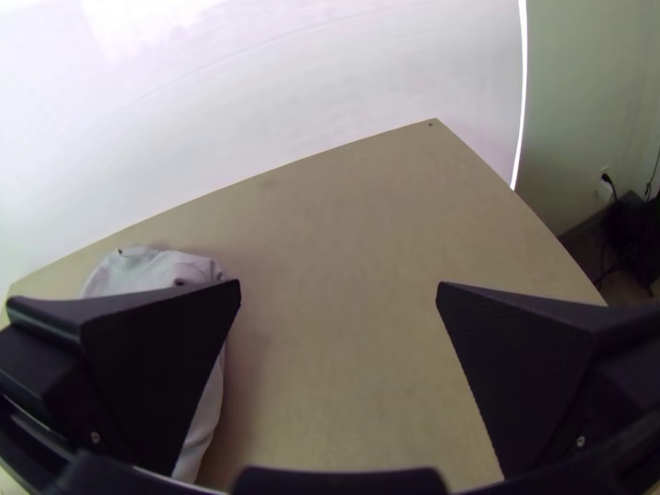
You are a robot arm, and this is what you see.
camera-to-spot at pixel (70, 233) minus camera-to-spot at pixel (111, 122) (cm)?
11.7 cm.
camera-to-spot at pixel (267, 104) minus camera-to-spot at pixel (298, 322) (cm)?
15.4 cm.
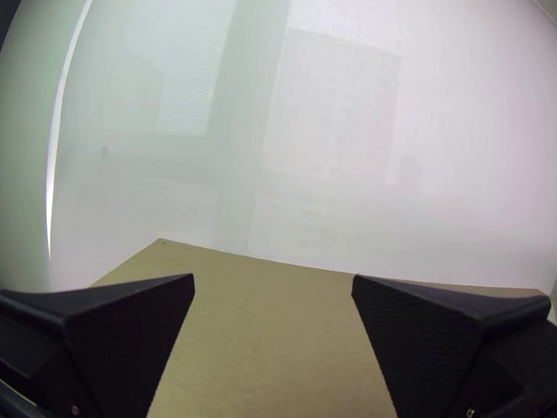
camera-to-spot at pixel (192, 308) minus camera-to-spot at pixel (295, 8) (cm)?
-15.5 cm.
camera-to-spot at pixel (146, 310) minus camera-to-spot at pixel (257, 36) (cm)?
-43.7 cm.
